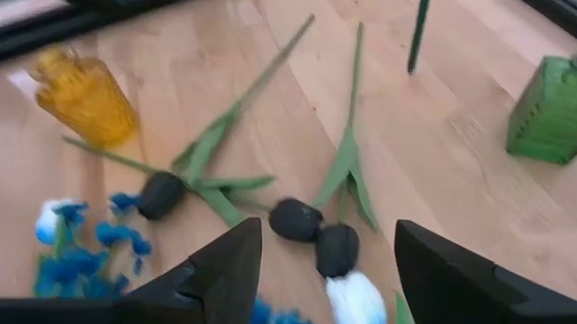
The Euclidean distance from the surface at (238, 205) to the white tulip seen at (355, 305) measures 142 mm.
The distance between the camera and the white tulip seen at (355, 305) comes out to 225 mm.
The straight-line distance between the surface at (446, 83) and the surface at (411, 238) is 322 mm.
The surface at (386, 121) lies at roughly 346 mm from the camera.
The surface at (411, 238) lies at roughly 90 mm from the camera.
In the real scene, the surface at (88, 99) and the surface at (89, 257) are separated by 161 mm, point to point.
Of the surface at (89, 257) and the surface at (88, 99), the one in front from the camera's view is the surface at (89, 257).
